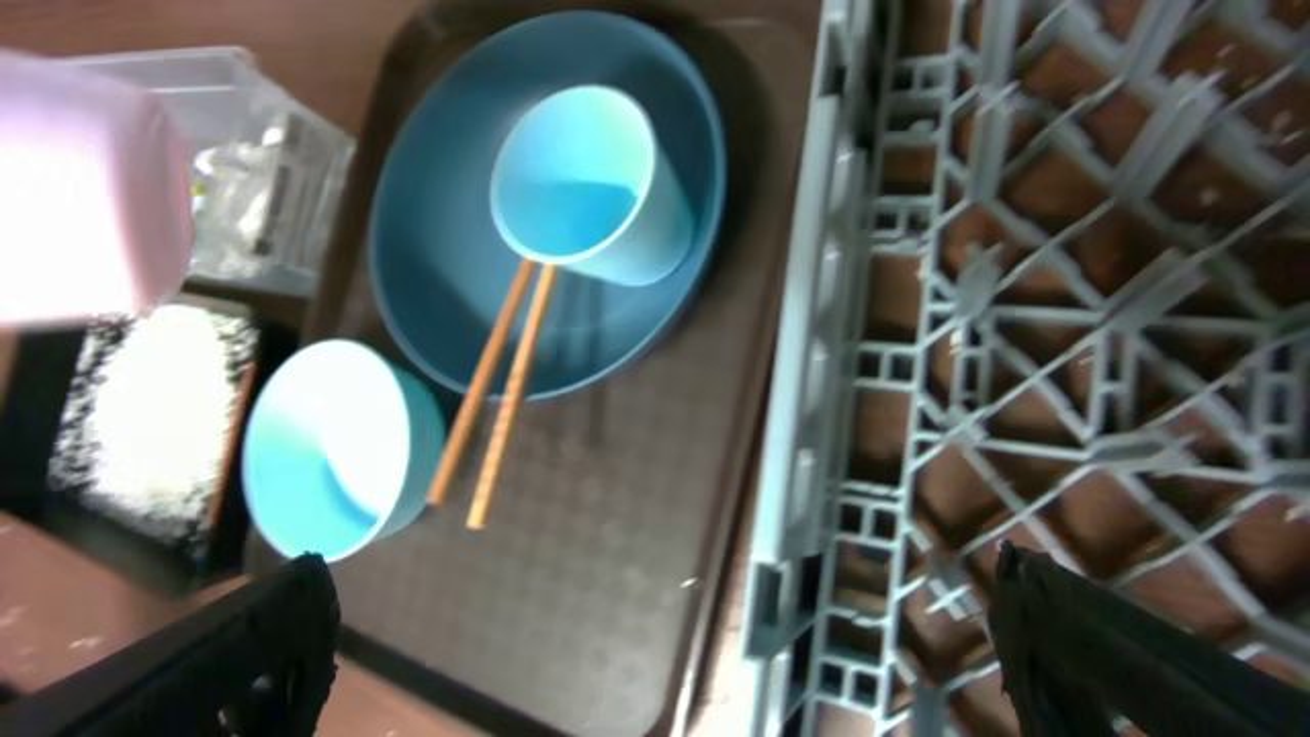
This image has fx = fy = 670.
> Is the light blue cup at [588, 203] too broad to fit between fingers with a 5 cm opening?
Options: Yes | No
Yes
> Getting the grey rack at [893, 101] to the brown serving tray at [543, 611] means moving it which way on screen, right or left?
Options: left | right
left
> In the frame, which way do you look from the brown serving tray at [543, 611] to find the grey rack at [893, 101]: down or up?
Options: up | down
up
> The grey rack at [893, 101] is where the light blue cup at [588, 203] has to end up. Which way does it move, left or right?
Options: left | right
right
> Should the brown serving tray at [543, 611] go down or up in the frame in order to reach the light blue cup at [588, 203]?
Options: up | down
up
